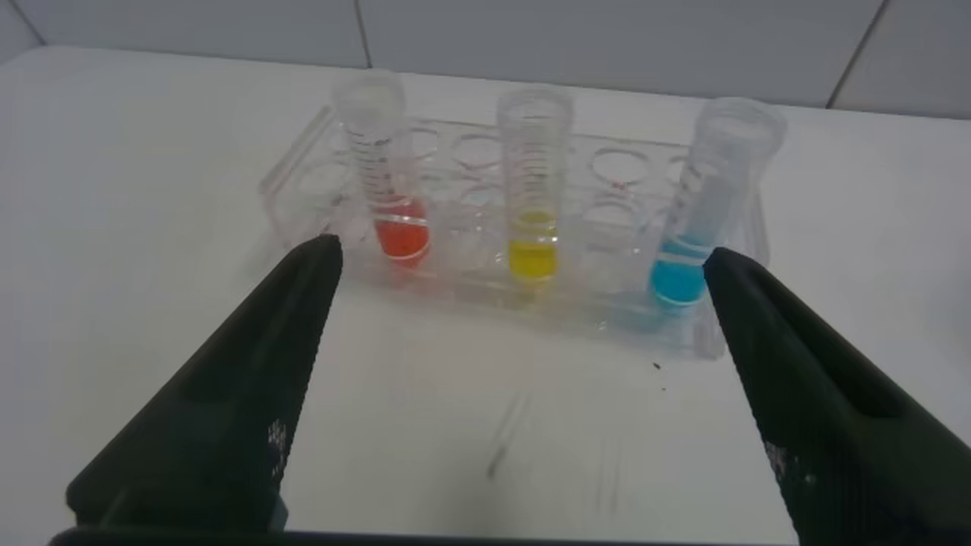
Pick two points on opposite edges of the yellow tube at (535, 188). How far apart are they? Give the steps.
Actual span ≈ 2.8 cm
Edges: (504, 188), (563, 188)
Span in pixels = 563 - 504 = 59 px
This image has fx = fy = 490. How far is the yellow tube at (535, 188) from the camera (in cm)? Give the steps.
Depth = focal length × actual span / span in pixels = 490 × 2.8 / 59 = 23.3 cm
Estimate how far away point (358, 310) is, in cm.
29.3
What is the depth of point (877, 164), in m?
0.348
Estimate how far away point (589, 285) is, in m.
0.288
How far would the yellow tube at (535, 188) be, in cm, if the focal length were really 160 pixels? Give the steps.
Depth = focal length × actual span / span in pixels = 160 × 2.8 / 59 = 7.6 cm
